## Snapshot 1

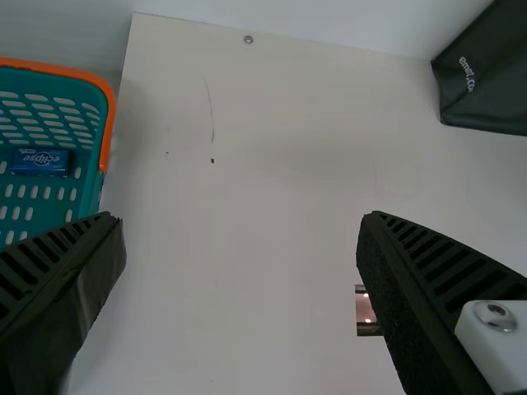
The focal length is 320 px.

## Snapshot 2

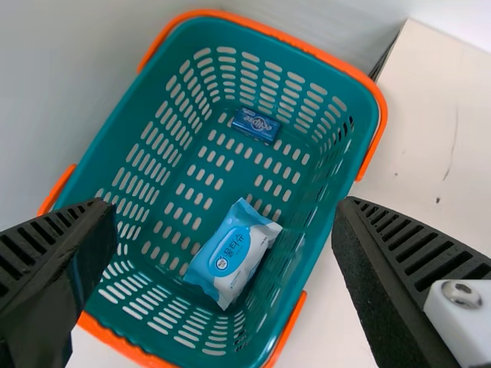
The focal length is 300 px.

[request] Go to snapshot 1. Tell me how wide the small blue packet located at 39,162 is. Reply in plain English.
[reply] Edge to edge, the small blue packet located at 39,162 spans 4.2 centimetres.
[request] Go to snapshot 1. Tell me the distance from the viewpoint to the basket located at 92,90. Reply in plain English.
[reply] The estimated depth of the basket located at 92,90 from the camera is 37.0 centimetres.
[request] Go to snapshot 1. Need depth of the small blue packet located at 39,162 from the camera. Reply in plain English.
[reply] The small blue packet located at 39,162 lies at roughly 49.2 centimetres from the camera.
